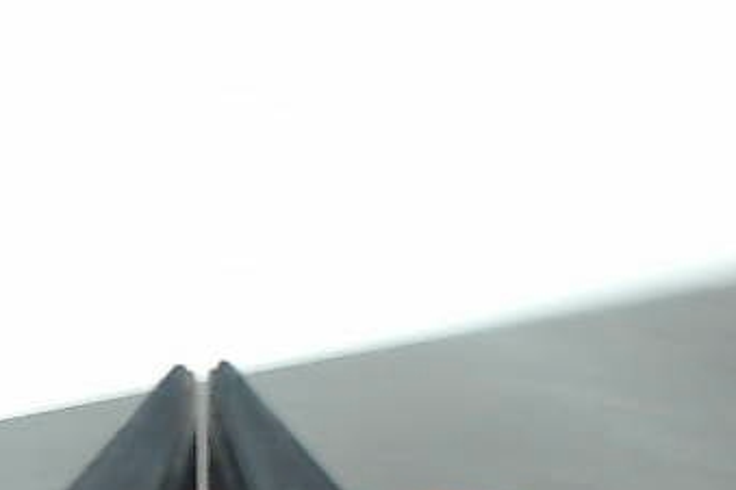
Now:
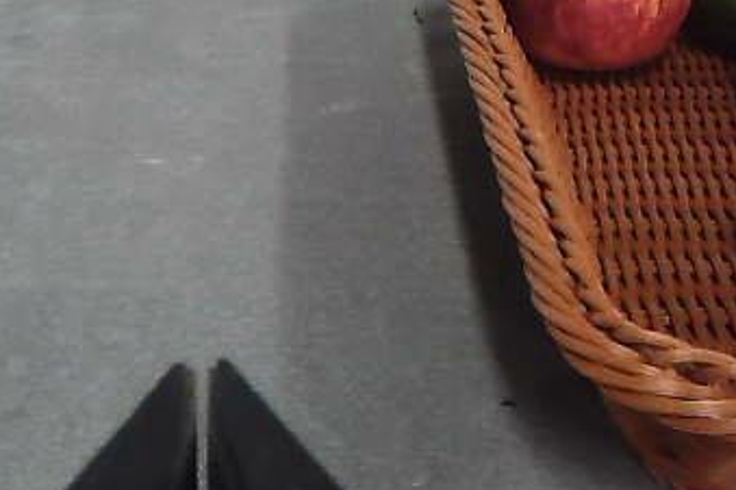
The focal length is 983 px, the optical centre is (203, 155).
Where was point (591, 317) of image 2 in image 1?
out of view
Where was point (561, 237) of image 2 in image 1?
out of view
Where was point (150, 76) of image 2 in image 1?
out of view
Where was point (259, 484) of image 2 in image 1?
on the gripper
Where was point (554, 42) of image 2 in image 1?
out of view
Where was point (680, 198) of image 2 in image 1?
out of view
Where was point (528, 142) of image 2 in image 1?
out of view
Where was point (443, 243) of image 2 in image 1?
out of view
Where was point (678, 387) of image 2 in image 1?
out of view
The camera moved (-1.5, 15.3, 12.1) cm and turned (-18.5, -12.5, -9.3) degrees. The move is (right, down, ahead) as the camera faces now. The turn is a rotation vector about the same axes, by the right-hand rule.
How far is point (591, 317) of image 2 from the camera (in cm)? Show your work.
Same point in image 1: out of view, so can't triangulate
Depth by eye ≈ 20.7 cm
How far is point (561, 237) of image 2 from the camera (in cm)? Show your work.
Same point in image 1: out of view, so can't triangulate
Depth by eye ≈ 23.2 cm
